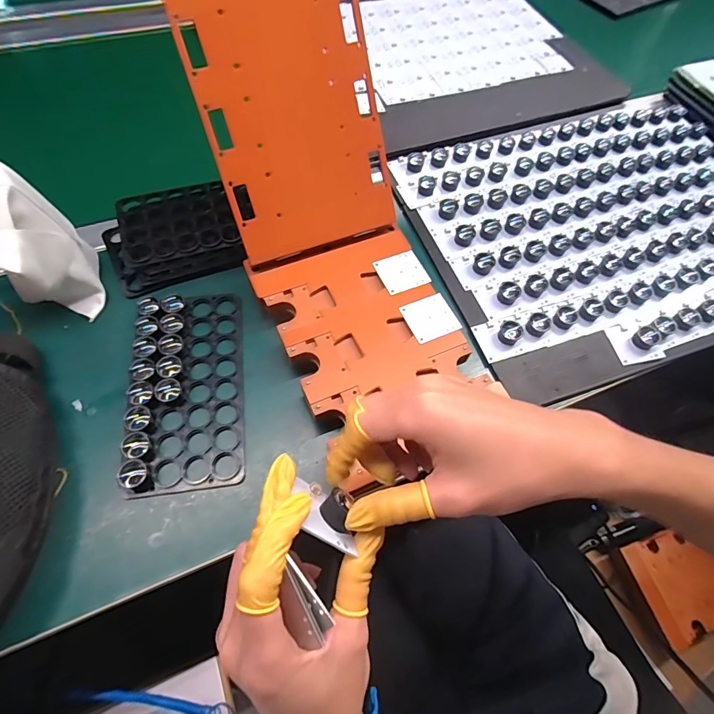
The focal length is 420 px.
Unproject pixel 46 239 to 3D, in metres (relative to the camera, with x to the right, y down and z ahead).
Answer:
(-0.274, -0.103, 0.368)

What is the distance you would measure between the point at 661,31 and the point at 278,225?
1413mm

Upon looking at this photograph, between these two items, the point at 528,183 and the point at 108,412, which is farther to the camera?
the point at 528,183

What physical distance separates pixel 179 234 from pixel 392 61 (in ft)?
1.505

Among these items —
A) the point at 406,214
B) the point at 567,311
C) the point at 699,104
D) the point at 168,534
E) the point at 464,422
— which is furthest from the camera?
the point at 699,104

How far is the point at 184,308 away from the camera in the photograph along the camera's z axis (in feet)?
1.385

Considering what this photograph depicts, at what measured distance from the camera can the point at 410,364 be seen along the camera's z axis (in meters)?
0.383

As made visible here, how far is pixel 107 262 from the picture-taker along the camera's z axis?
1.466 feet

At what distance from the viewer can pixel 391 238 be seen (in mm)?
454

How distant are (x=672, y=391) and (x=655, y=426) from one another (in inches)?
4.04

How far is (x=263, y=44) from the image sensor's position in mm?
347

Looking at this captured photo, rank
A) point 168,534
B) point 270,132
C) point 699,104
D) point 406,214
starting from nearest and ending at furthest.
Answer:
point 168,534 < point 270,132 < point 406,214 < point 699,104

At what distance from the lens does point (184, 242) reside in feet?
1.452

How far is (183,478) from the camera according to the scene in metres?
0.352

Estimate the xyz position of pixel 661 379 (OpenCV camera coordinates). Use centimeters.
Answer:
(66.6, 4.8, 91.4)

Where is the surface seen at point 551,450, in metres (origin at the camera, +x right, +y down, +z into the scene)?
(0.102, 0.049, 0.219)

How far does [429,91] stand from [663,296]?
42.5cm

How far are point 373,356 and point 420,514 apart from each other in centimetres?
18.4

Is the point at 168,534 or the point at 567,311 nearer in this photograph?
the point at 168,534

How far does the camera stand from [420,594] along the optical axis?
0.442 metres

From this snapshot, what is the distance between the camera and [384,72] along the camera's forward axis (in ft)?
2.088

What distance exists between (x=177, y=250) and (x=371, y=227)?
207 mm

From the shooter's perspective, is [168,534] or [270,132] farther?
[270,132]
